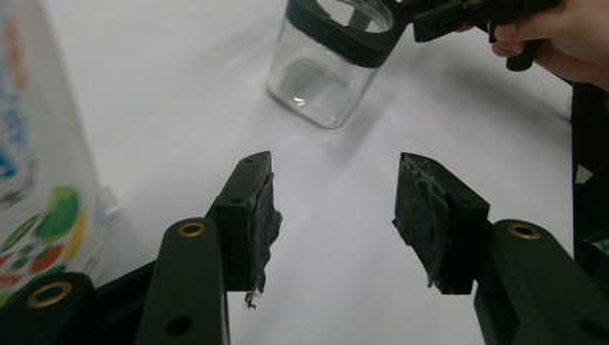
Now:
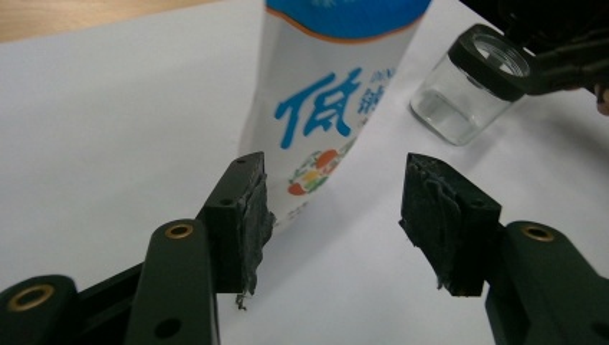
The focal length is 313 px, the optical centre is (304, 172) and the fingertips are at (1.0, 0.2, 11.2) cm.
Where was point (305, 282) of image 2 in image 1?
out of view
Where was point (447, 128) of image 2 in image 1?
[319, 108]
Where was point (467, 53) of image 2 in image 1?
[308, 14]
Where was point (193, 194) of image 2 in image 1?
out of view
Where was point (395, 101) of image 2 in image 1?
[249, 84]
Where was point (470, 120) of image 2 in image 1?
[350, 88]
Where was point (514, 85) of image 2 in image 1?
[371, 47]
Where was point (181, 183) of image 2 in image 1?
out of view
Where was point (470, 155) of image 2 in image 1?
[350, 138]
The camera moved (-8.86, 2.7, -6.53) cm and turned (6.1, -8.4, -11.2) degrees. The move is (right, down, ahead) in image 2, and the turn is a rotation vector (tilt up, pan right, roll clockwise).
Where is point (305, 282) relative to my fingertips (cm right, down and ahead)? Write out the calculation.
Match in image 1: out of view, so can't triangulate
Estimated depth ≈ 19.3 cm
Right of the camera = (x - centre x) · depth / focal length = (305 - 304) · 19.3 / 313 = 0.1 cm
Down from the camera = (y - centre y) · depth / focal length = (282 - 172) · 19.3 / 313 = 6.8 cm
Offset = (right, down, depth) - fingertips = (0.1, 6.8, 19.3) - (1.0, 0.2, 11.2) = (-0.9, 6.6, 8.1) cm
Would the fingertips close on that exact spot? no
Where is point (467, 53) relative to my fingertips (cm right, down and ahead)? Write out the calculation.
Match in image 1: (308, 14)
Lens distortion: small
Without the rotation = (308, 14) rotated by (-6.1, 8.4, 11.2) degrees = (380, 59)
Shift in x = 380 - 467 = -87 px
Pixels from centre = 380 - 304 = 76 px
Depth = (focal length · move right - pixels from centre · move ahead) / shift = (313 · (-8.86) - 76 · (-6.53)) / (-87) = (-2773.18 - (-496.28)) / (-87) = -2276.9 / (-87) = 26.2 cm
Right of the camera = (x - centre x) · depth / focal length = (467 - 304) · 26.2 / 313 = 13.6 cm
Down from the camera = (y - centre y) · depth / focal length = (53 - 172) · 26.2 / 313 = -10.0 cm
Offset = (right, down, depth) - fingertips = (13.6, -10.0, 26.2) - (1.0, 0.2, 11.2) = (12.6, -10.2, 15.0) cm
Would the fingertips close on that exact spot? no
